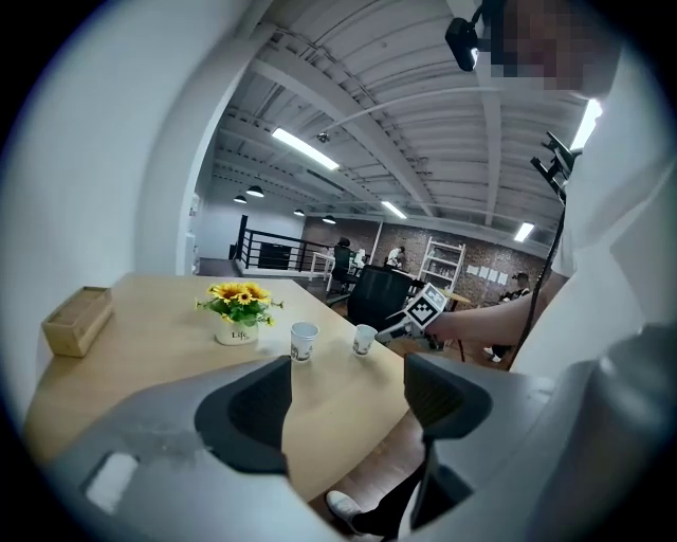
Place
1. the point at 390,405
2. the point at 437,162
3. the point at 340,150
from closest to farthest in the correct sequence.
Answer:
the point at 390,405, the point at 437,162, the point at 340,150

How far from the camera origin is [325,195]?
506.5cm

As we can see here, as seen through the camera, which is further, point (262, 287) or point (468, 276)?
point (468, 276)

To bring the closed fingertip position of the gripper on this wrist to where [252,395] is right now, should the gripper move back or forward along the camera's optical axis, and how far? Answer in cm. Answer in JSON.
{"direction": "back", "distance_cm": 5.9}

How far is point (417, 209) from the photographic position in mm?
4349

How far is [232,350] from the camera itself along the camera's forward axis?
1.169 feet

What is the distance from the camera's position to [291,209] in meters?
5.634

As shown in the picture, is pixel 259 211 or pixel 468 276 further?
pixel 259 211

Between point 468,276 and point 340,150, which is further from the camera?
point 468,276

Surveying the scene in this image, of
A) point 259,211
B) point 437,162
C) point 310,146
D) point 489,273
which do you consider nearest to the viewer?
point 310,146

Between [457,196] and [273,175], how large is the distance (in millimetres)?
4941

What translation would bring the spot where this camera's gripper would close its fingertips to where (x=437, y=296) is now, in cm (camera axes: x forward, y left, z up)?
(23.5, -22.0, -0.1)

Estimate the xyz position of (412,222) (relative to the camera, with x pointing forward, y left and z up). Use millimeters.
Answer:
(4502, -2143, 1562)

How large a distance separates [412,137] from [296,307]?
2815 millimetres

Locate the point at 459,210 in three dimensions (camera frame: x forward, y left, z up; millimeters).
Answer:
(3494, -3118, 1694)

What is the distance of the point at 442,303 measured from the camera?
1.103ft

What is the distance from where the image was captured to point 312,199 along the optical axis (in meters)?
5.552

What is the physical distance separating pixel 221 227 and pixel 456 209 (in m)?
7.027

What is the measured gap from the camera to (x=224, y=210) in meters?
4.401

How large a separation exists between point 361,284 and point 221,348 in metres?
1.188

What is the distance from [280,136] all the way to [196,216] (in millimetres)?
3457

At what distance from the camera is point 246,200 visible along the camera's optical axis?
4725 mm

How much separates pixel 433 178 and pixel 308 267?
3913 mm

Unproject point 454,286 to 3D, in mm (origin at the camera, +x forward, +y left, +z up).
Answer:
(3830, -3077, -332)

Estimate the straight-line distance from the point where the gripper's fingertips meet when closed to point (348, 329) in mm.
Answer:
570

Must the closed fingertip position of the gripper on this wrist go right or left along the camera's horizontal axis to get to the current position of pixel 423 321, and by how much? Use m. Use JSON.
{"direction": "right", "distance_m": 0.182}

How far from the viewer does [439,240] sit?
408.9 cm
